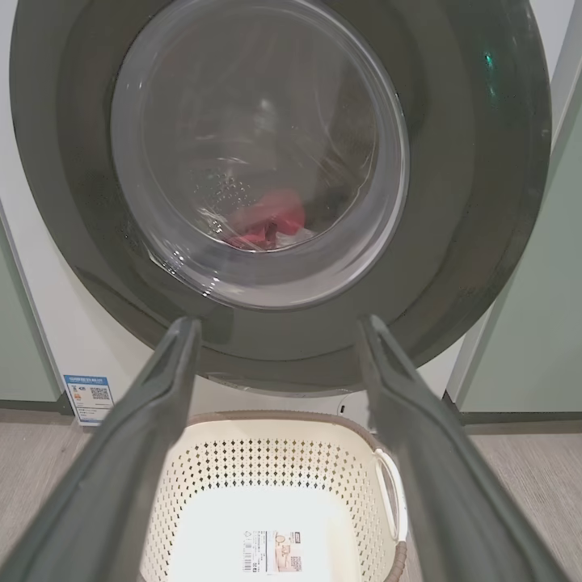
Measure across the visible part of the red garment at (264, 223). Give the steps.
Actual span ≈ 5.9 cm
Edge pixels: (253, 204), (276, 243)
Apparent span = √((276 - 253)² + (243 - 204)²) = 45 px
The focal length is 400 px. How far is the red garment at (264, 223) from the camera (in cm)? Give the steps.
Depth = focal length × actual span / apparent span = 400 × 5.9 / 45 = 52.4 cm
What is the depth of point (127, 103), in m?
0.41
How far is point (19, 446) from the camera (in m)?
0.69
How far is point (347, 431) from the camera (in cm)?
55.6
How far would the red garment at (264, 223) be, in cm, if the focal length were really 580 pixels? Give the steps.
Depth = focal length × actual span / apparent span = 580 × 5.9 / 45 = 76.0 cm
